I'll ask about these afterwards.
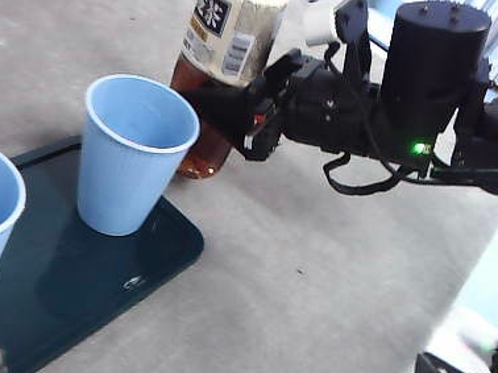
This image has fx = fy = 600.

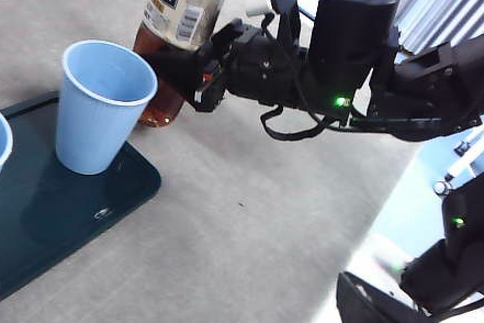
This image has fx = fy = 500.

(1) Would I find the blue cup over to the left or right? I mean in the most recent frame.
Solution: left
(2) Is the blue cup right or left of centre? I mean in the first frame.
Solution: left
